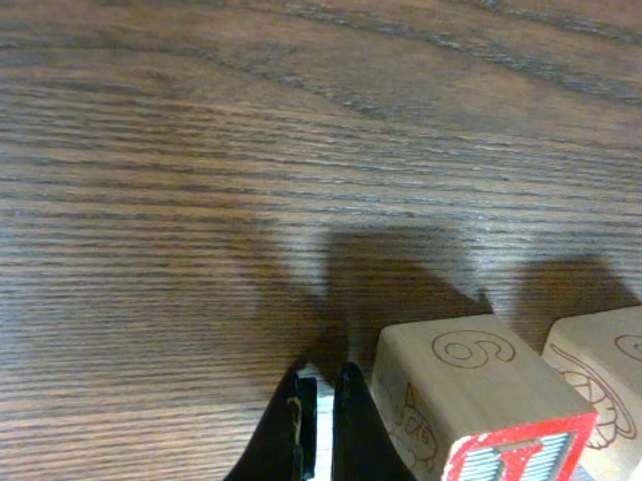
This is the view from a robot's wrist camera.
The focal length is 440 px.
Q1. distance from the spot at pixel <265, 177> to the spot at pixel <490, 34>?
a. 1 in b. 4 in c. 2 in
A1. c.

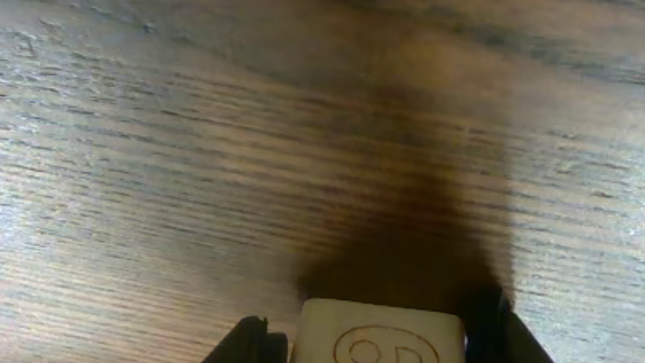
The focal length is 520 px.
Q2. distance from the spot at pixel <364, 8> to the spot at pixel <171, 4>? No need to be exact.
A2. 1 in.

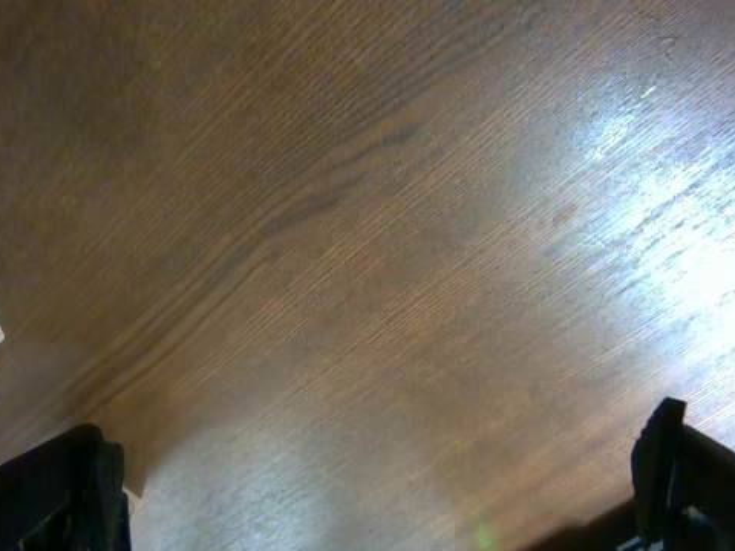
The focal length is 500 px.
Q3. distance from the spot at pixel <559, 222> to the spot at pixel <380, 25>?
a. 3 in b. 1 in c. 5 in d. 11 in
A3. c.

